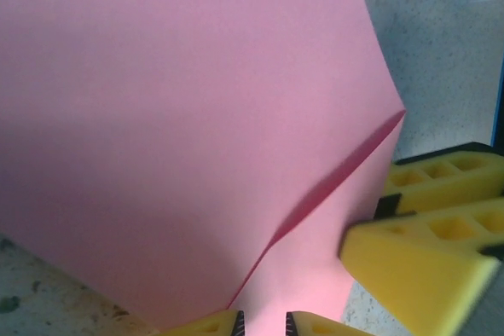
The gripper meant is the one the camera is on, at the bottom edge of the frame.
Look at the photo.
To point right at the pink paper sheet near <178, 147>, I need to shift 2.1 cm left and 4.9 cm up.
